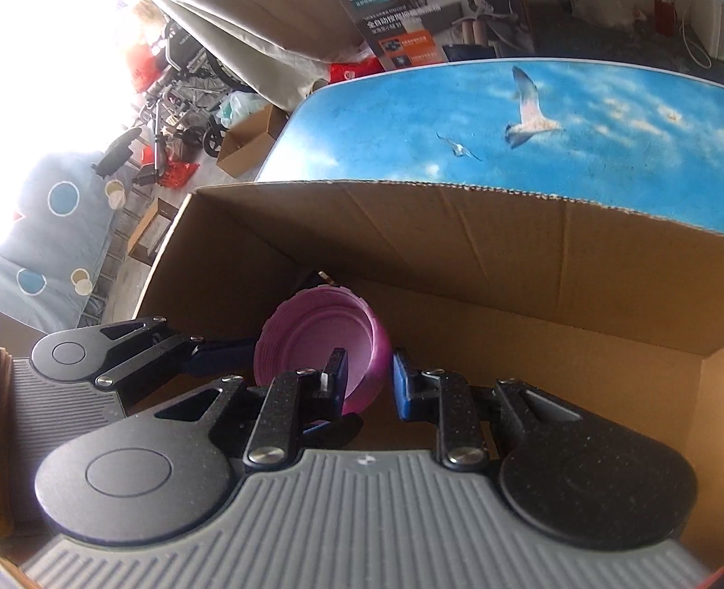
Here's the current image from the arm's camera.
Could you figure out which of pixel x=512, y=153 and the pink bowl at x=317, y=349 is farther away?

Pixel x=512, y=153.

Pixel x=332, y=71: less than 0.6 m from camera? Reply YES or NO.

NO.

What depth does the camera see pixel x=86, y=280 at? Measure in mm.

Approximately 1653 mm.

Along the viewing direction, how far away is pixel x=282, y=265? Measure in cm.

Approximately 26.3 cm.

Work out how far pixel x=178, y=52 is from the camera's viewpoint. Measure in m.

Approximately 1.116 m.

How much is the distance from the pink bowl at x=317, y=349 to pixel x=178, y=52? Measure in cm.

Approximately 164.8 cm.

